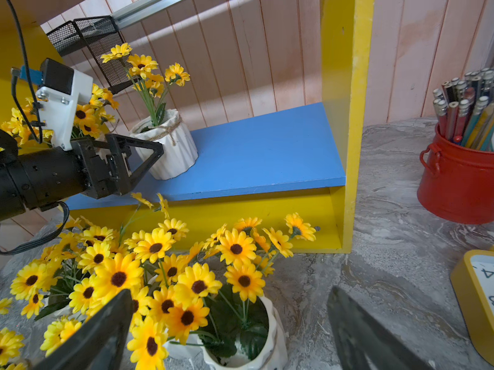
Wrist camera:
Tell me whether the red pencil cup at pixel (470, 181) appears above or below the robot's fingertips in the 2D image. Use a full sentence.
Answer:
In the 2D image, the red pencil cup at pixel (470, 181) is above the robot's fingertips.
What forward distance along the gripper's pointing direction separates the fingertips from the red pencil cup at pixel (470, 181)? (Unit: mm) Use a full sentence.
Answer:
Depth-wise, along the approach, the red pencil cup at pixel (470, 181) lies in front of the fingers by 176 mm.
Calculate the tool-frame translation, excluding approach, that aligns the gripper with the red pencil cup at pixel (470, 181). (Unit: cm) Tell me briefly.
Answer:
Go 30.4 cm to the right and 2.9 cm down.
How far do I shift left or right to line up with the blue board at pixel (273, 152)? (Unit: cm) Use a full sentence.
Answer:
The sideways correction needed to align the end effector with the blue board at pixel (273, 152) is 6.1 cm to the right.
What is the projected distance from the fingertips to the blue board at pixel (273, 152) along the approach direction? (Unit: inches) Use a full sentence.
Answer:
Moving straight along its axis, the tool tip reaches the level of the blue board at pixel (273, 152) after 9.6 in.
